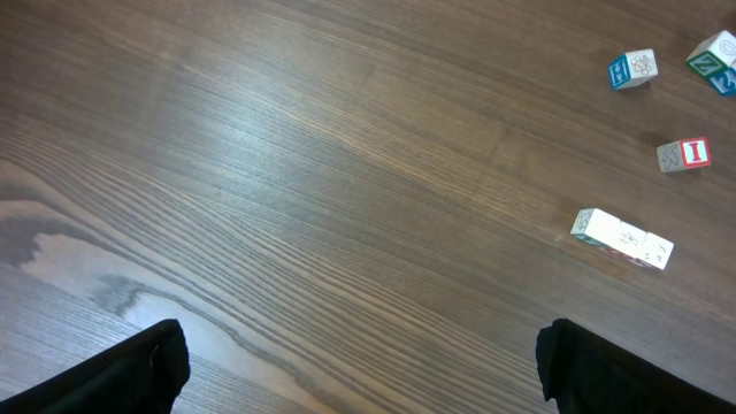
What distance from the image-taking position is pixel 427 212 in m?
0.415

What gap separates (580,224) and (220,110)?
16.46 inches

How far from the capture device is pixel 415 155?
420 millimetres

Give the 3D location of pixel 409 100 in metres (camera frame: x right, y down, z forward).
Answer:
(0.047, -0.123, 0.425)

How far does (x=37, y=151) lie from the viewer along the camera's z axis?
1.360ft

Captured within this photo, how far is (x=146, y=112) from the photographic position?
0.420 metres

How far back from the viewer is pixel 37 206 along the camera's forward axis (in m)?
0.409

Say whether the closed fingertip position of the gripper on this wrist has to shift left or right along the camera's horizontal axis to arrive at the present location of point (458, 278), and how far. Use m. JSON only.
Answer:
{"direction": "right", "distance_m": 0.099}

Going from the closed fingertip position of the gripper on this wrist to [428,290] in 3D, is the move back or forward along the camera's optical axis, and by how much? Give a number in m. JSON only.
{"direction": "forward", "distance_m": 0.312}

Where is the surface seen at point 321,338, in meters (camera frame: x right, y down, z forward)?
(-0.051, 0.140, 0.401)

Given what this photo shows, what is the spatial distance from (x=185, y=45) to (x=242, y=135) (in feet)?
0.416

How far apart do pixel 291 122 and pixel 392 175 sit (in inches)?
5.07

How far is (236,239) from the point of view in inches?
16.09

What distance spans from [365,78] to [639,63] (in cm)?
30.0

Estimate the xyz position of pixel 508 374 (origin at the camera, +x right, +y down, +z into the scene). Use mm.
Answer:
(151, 179, 400)

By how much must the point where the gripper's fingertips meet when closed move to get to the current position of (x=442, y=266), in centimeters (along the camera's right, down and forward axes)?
(8.2, 3.0, 31.4)

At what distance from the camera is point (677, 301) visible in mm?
409

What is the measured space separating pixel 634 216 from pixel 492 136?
0.183m

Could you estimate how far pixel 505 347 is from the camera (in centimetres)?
40.2

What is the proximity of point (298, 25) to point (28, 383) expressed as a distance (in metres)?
0.488

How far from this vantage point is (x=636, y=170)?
16.58 inches

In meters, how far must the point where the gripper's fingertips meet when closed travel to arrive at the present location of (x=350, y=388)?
0.341
